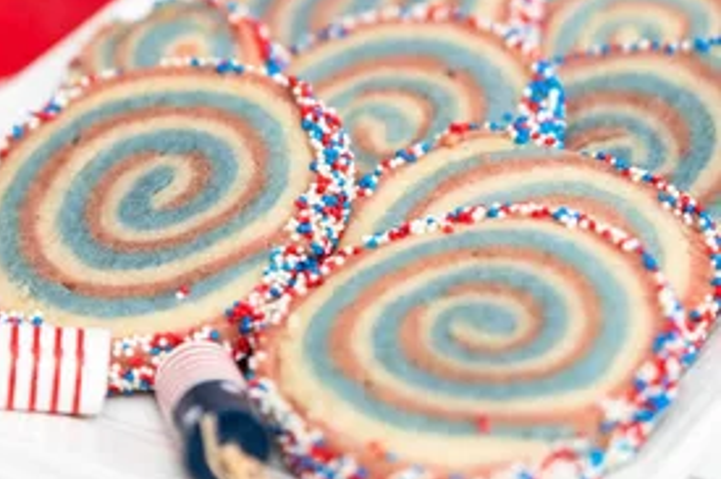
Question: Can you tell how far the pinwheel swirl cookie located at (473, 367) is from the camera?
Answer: About 45.3 centimeters.

